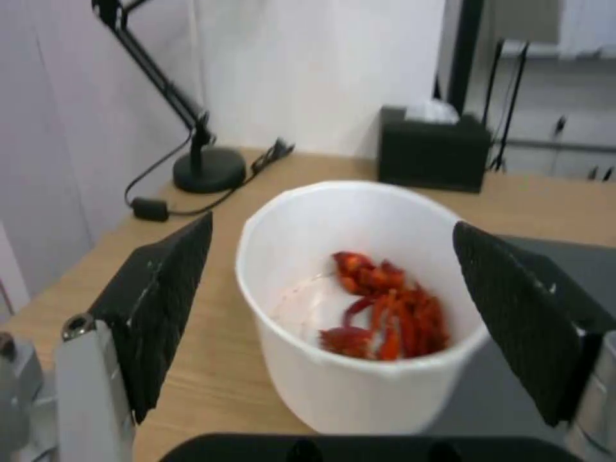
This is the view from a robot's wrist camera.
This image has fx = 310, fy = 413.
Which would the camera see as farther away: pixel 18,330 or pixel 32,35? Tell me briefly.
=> Pixel 32,35 lies farther out.
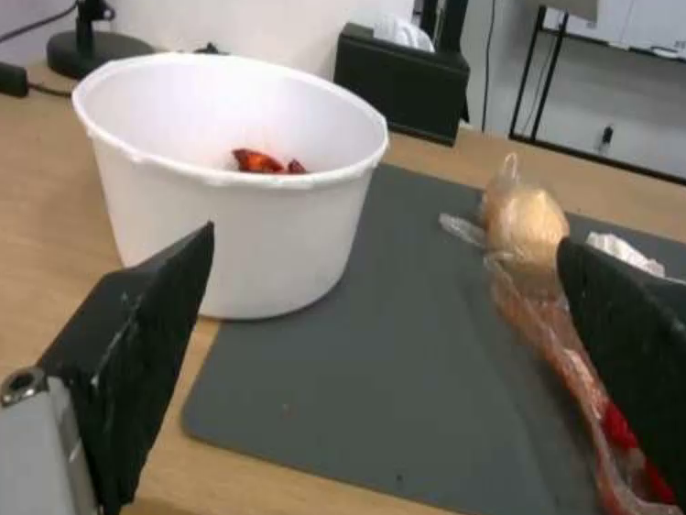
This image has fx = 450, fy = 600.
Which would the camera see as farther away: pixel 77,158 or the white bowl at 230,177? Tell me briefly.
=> Pixel 77,158 lies farther out.
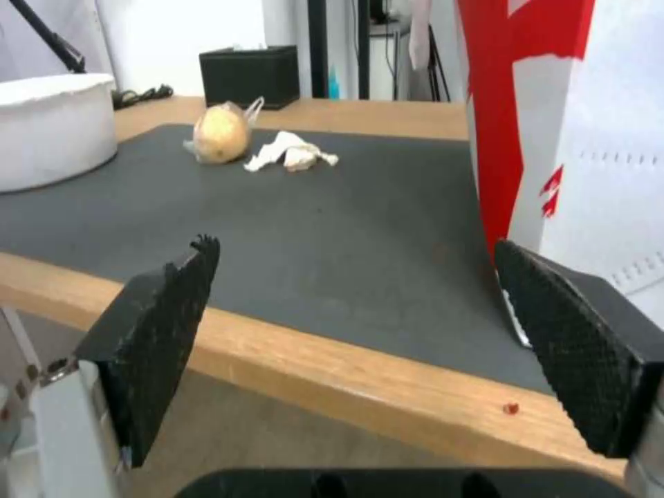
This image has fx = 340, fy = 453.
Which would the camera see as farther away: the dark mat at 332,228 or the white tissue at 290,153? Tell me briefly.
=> The white tissue lies farther out.
